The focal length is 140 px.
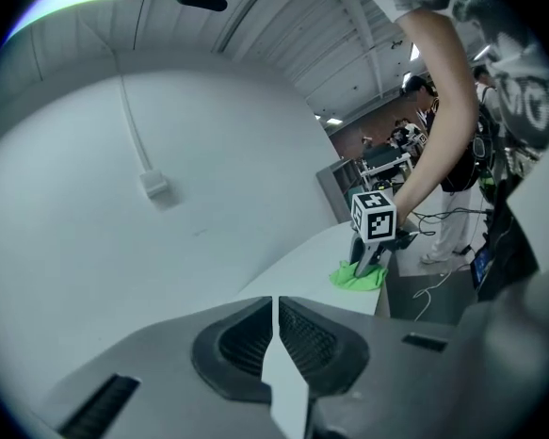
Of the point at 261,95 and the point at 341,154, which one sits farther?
the point at 341,154

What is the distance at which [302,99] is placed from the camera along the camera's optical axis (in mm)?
1606

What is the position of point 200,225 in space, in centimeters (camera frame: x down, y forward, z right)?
(2.4, 55.2, -31.1)

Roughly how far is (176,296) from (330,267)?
22.40 inches

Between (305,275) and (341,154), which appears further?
(341,154)

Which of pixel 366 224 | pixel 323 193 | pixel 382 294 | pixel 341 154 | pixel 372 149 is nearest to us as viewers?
pixel 366 224

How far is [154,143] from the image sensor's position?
48.3cm

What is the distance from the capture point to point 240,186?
71.8 cm

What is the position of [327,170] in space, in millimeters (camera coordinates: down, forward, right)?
(-421, 1135, 446)

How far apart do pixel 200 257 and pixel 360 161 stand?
398.9 cm

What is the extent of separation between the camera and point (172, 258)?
457 millimetres

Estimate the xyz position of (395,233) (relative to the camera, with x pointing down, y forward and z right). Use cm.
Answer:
(2.7, 24.6, 25.5)

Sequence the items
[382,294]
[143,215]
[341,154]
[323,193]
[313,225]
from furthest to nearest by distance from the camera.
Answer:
[341,154], [323,193], [313,225], [143,215], [382,294]

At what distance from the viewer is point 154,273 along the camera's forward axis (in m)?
0.403

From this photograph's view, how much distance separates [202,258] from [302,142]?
49.29 inches

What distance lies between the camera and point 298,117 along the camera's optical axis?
1329 mm

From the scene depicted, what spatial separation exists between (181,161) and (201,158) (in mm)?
96

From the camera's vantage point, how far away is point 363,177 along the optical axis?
3088 millimetres

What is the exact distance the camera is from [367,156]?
2.947 meters

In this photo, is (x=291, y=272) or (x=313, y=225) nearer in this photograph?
(x=291, y=272)

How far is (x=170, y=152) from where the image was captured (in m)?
0.526

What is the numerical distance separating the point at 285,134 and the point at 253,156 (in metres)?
0.484

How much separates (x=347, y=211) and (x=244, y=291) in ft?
3.439
